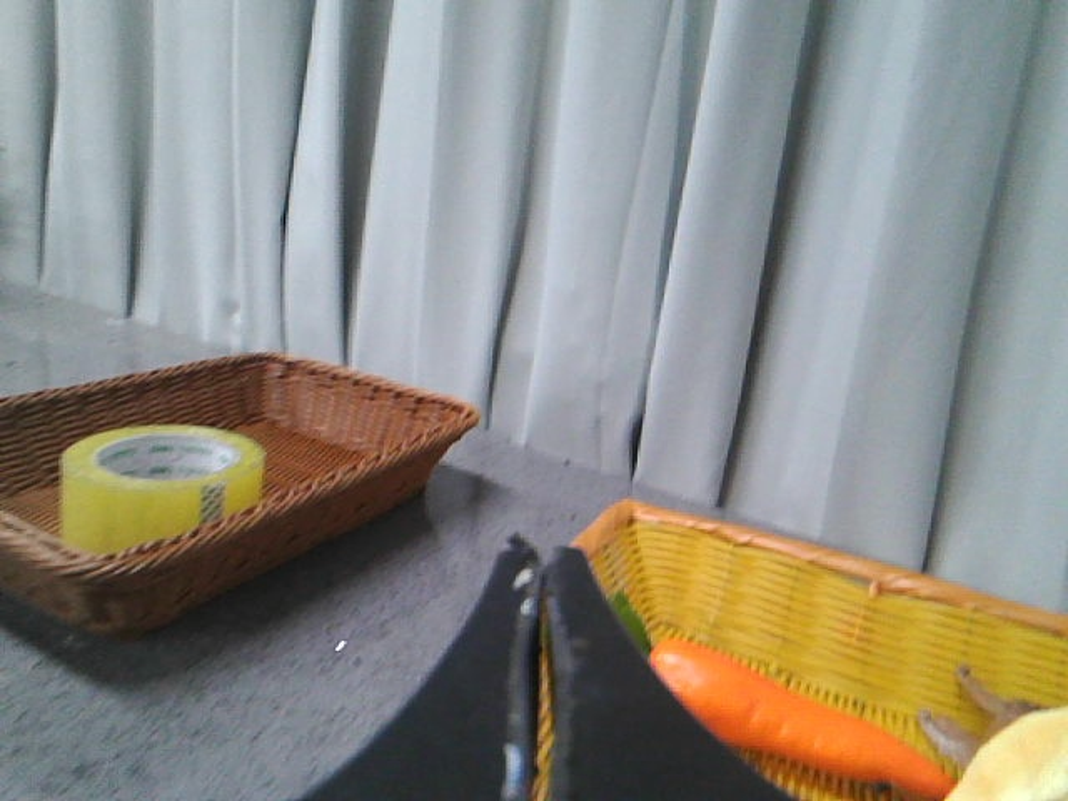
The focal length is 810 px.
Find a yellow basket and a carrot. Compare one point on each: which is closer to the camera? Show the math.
Yellow basket: pixel (865, 634), depth ≈ 45.3 cm
Carrot: pixel (746, 710), depth ≈ 37.9 cm
Compare the depths: 37.9 < 45.3
Closer: carrot
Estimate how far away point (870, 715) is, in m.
0.437
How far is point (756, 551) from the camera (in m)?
0.482
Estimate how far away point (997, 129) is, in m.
0.579
